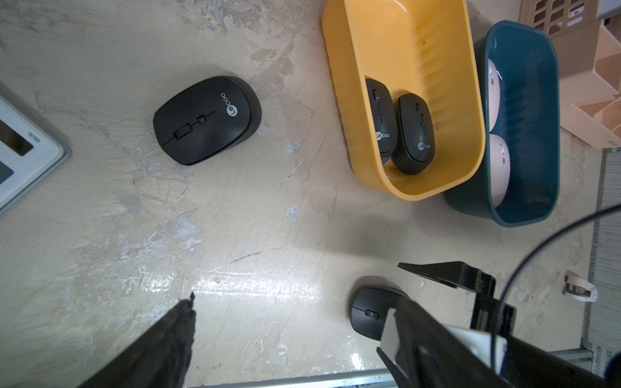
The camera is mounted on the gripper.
Which of the black mouse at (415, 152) or the black mice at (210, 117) would a right-to-left scan of the image pass over second?
the black mice
If x increases rightward in the image, is the image x of the black mouse minus the image x of the black mice negative or positive?
positive
